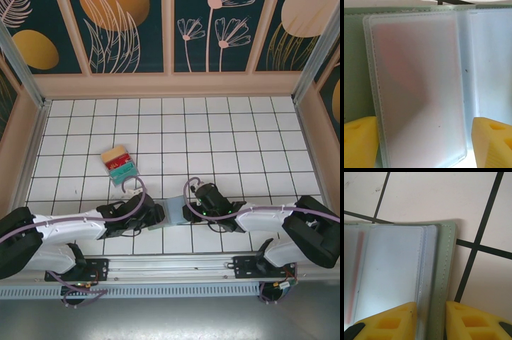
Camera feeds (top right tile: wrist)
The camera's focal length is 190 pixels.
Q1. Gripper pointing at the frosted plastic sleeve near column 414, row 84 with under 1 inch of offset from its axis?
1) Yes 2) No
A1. 1)

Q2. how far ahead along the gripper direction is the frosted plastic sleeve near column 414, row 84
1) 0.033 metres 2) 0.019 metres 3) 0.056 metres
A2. 2)

